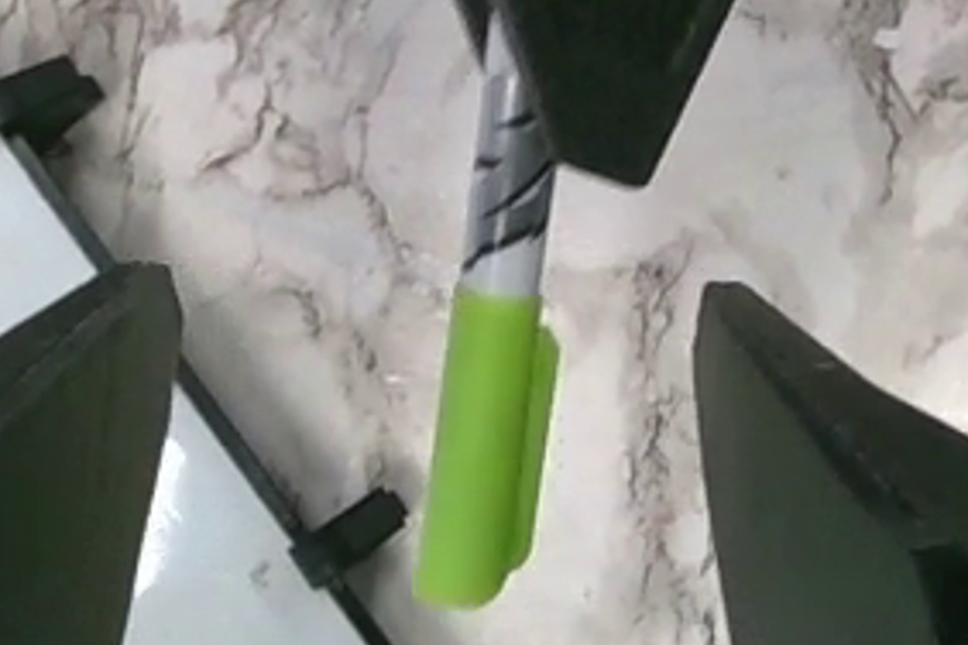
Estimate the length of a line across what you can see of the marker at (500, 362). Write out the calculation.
True span: about 6.3 cm
Edges: (468, 605), (534, 112)
Span in the image = sqrt((534 - 468)^2 + (605 - 112)^2) = 497 px
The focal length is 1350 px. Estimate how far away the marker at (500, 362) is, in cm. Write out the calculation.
Depth = focal length * true span / span in the image = 1350 * 6.3 / 497 = 17.1 cm
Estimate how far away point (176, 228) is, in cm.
39.5
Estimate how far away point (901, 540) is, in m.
0.08
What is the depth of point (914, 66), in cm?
36.4
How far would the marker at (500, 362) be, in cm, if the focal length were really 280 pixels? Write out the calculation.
Depth = focal length * true span / span in the image = 280 * 6.3 / 497 = 3.5 cm
